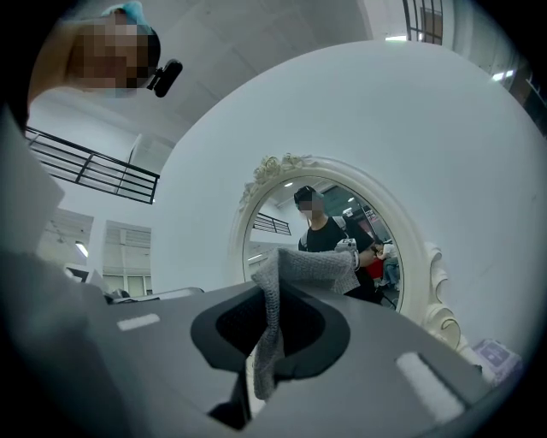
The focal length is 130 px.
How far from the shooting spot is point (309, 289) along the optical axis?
88mm

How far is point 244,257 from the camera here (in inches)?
17.44

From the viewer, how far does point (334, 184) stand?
33.1 cm

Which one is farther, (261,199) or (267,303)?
(261,199)

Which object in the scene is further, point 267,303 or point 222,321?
point 267,303

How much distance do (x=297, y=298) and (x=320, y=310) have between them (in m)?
0.02

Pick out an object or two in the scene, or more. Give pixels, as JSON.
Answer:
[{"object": "cloth", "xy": [310, 270]}]

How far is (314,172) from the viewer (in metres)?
0.34

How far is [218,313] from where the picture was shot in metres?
0.05

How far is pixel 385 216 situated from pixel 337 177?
5.80 inches

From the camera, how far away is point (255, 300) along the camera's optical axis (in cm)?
7.9

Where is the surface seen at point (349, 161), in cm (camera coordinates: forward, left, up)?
(29.6, -19.5, 14.4)

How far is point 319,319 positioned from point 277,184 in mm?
397

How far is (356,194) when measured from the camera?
11.41 inches

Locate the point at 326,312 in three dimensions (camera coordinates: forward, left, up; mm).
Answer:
(56, -27, -51)

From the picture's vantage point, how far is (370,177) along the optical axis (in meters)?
0.25

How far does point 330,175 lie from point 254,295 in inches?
12.86

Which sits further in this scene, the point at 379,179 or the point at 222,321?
the point at 379,179
